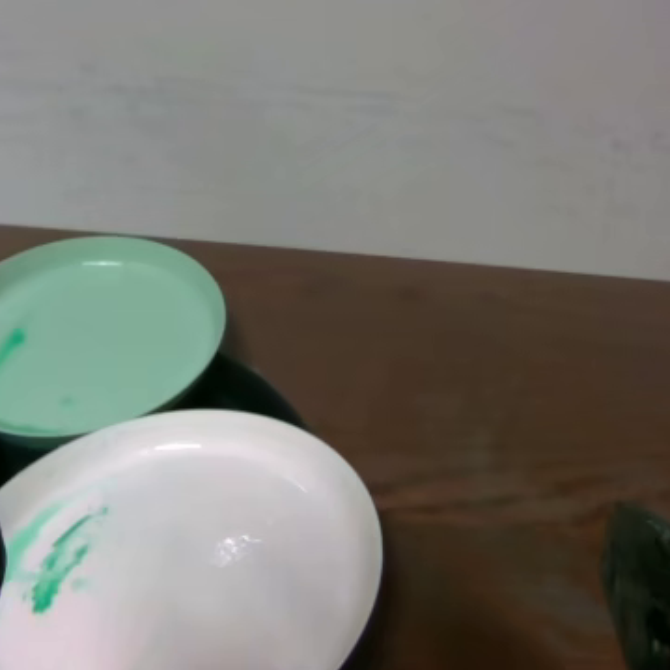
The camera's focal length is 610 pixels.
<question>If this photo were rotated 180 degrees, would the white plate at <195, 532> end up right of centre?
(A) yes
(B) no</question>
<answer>A</answer>
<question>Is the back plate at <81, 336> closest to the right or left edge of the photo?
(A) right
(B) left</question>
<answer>B</answer>
